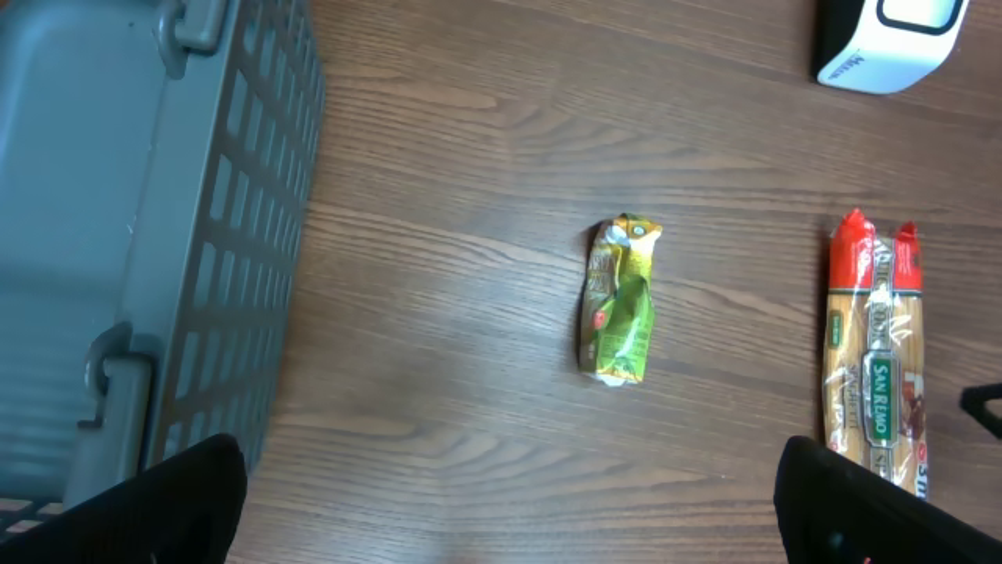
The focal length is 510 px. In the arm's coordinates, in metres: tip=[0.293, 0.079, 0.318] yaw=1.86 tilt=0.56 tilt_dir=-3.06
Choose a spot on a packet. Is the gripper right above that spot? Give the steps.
Packet: pixel (617, 312)
Where the gripper would land: (451, 361)
Offset right in the picture ≈ 0.125 m
Offset up in the picture ≈ 0.040 m
Picture right, in the arm's axes = (cos(yaw), sin(yaw)) = (cos(1.86), sin(1.86)) = (-0.285, 0.958)
Picture up, in the arm's axes = (-sin(yaw), cos(yaw)) = (-0.958, -0.285)
Move = offset right · picture right + offset up · picture up = 0.125 · (-0.285, 0.958) + 0.040 · (-0.958, -0.285) = (-0.074, 0.108) m
Target = tip + move = (0.293, 0.079) + (-0.074, 0.108) = (0.219, 0.187) m
Length of the move = √((-0.074)² + 0.108²) = 0.131 m
Lined up (within 0.02 m)? 0.131 ≥ 0.02, so no
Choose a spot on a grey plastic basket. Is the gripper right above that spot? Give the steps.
Grey plastic basket: pixel (147, 376)
Where the gripper would land: (451, 361)
Offset right in the picture ≈ -0.104 m
Offset up in the picture ≈ 0.009 m (as if seen from straight overhead; perspective puts the point's pixel below the landing spot)
Picture right, in the arm's axes = (cos(yaw), sin(yaw)) = (cos(1.86), sin(1.86)) = (-0.285, 0.958)
Picture up, in the arm's axes = (-sin(yaw), cos(yaw)) = (-0.958, -0.285)
Move = offset right · picture right + offset up · picture up = -0.104 · (-0.285, 0.958) + 0.009 · (-0.958, -0.285) = (0.021, -0.102) m
Target = tip + move = (0.293, 0.079) + (0.021, -0.102) = (0.314, -0.023) m
Length of the move = √(0.021² + (-0.102)²) = 0.104 m
Lined up (within 0.02 m)? 0.104 ≥ 0.02, so no
